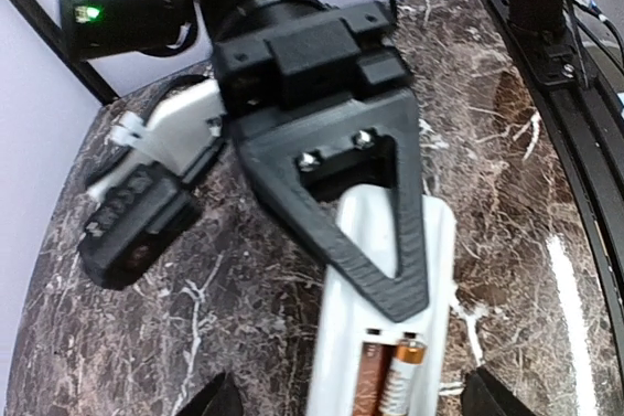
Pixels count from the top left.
Q: how far are the fingertips from the battery near x=410, y=351?
(A) 3.2 cm (B) 2.2 cm
=> A
